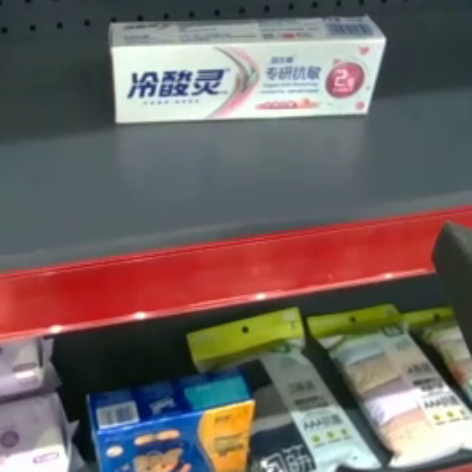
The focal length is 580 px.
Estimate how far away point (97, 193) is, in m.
0.37
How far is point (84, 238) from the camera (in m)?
0.34
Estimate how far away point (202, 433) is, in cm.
59.4
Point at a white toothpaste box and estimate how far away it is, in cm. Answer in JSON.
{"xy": [249, 70], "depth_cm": 41.3}
